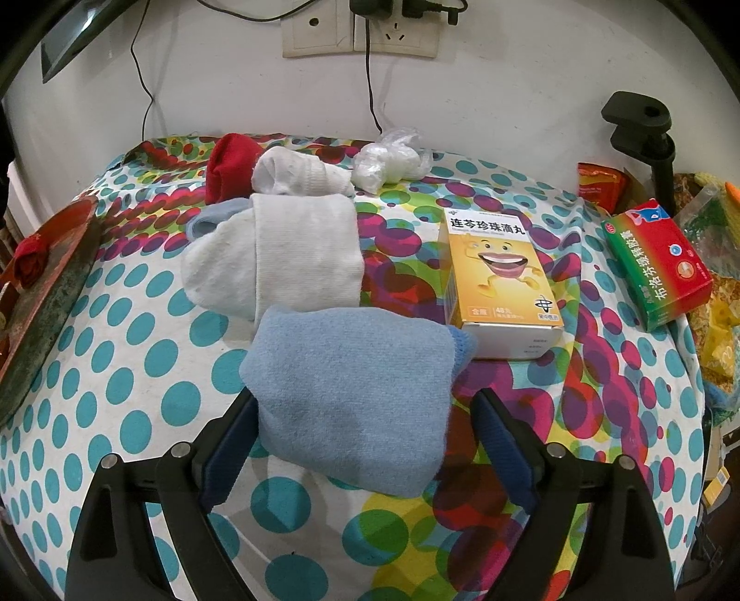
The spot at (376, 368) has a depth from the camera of 8.7 centimetres.
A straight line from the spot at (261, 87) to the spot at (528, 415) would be 40.9 centimetres long.
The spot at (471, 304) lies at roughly 11.4 centimetres from the camera.
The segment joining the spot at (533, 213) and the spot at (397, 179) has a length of 12.6 centimetres.
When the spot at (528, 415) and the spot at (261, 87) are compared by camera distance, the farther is the spot at (261, 87).
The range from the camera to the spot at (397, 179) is 22.1 centimetres.
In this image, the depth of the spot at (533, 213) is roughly 21.6 centimetres.
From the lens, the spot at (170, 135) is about 31.0 centimetres away.
